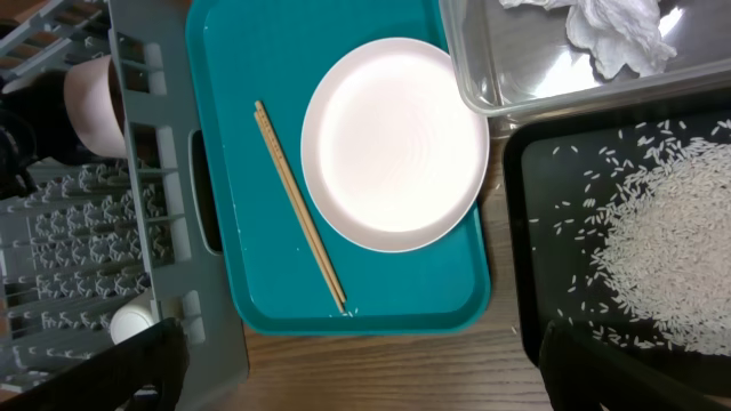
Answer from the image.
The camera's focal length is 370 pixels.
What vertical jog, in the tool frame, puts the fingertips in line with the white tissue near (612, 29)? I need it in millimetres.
up by 75 mm
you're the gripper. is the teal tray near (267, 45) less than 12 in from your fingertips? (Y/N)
N
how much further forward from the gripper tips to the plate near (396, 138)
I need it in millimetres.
269 mm
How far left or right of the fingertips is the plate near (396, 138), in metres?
right by 0.030 m
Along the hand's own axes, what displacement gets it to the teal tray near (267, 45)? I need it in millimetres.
left by 107 mm, up by 62 mm, forward by 373 mm
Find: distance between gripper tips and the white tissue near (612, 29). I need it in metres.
0.254 m
